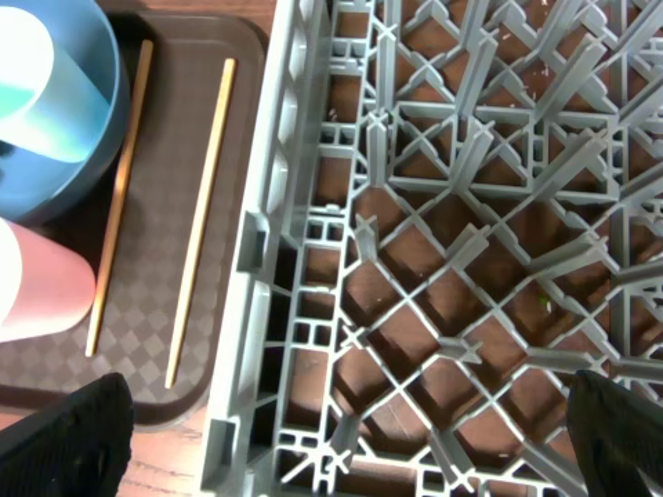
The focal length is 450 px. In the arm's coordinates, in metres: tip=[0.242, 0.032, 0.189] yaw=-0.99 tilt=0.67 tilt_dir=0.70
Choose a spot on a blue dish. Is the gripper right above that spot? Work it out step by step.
Blue dish: at (37, 185)
Going straight down, the gripper lands at: (370, 374)
Error right in the image: about -0.245 m
Error up in the image: about 0.132 m
Image right, in the arm's axes = (cos(yaw), sin(yaw)) = (cos(-0.99), sin(-0.99)) = (0.549, -0.836)
Image up, in the arm's axes = (-sin(yaw), cos(yaw)) = (0.836, 0.549)
Move = error right * image right + error up * image up = -0.245 * (0.549, -0.836) + 0.132 * (0.836, 0.549) = (-0.024, 0.277) m
Goal = tip + move = (0.242, 0.032) + (-0.024, 0.277) = (0.218, 0.309) m
Distance to move = sqrt((-0.024)^2 + 0.277^2) = 0.278 m
Lined up (within 0.02 m)? 0.278 >= 0.02, so no
